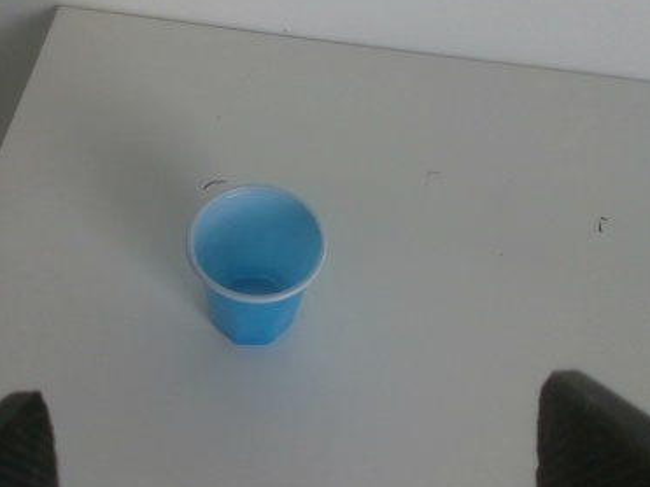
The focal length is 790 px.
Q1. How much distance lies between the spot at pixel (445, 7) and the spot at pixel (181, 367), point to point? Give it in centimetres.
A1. 32.3 centimetres

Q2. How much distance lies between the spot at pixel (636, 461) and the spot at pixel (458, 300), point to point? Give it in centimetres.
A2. 40.5 centimetres

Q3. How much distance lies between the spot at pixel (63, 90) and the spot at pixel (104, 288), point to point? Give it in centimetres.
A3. 17.3 centimetres

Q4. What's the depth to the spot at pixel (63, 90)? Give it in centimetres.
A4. 56.1 centimetres

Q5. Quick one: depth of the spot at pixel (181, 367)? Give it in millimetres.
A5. 448 millimetres

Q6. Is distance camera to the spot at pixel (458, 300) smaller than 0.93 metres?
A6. yes

